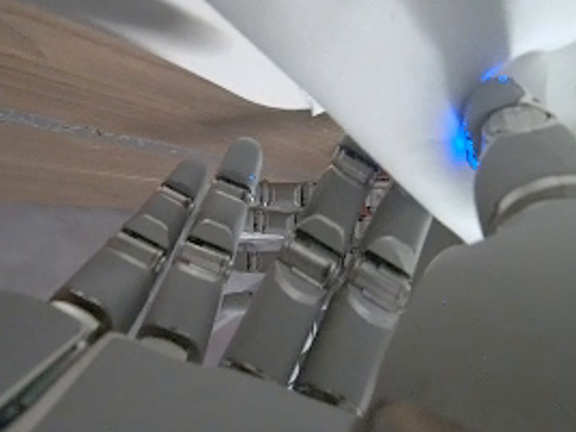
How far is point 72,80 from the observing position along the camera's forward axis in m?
0.245

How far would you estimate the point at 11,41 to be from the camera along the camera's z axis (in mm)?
203

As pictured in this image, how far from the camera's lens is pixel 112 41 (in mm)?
211

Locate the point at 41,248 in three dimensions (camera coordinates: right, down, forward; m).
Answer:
(-0.291, 0.037, 0.551)

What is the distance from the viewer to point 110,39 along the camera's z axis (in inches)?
8.30

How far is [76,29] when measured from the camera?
0.199 meters

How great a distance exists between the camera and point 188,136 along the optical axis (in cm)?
36.1

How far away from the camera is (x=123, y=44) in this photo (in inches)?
8.43

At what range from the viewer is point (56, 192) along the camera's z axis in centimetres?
50.9

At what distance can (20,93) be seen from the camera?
25.3 cm

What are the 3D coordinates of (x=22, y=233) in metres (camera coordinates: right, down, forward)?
(-0.303, 0.020, 0.534)
